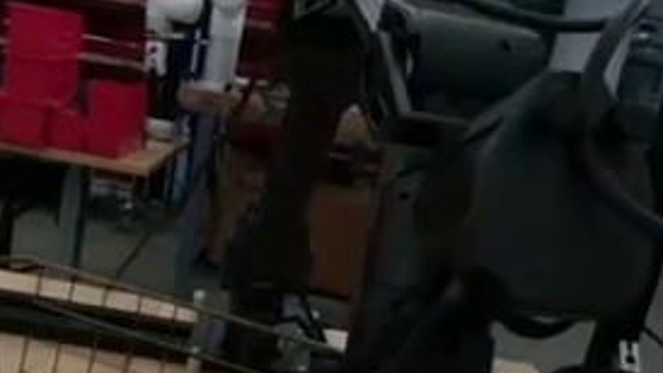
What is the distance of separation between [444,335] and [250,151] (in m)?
2.274

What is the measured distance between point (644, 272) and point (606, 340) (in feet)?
1.947

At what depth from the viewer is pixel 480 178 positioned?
25.1cm

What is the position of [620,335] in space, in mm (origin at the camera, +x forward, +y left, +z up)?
(795, -289, -151)

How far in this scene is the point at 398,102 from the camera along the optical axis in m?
0.314

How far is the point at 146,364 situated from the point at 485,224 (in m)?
0.582

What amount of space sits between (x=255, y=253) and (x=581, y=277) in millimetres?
520

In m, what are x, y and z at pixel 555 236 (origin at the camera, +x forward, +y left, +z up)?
(0.251, -0.070, -0.016)

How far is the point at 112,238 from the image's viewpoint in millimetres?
3426

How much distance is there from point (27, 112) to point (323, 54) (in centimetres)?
178.5

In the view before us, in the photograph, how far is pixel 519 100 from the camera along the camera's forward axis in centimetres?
26.9

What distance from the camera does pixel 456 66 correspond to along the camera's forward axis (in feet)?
1.089

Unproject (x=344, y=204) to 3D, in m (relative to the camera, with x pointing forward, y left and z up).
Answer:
(2.636, -0.039, -0.066)

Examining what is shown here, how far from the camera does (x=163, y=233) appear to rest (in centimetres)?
357.8

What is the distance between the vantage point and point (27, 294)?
33.04 inches

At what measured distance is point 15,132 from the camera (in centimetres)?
215.0

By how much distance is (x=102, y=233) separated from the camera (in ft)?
11.382

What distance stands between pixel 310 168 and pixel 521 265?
43.5cm
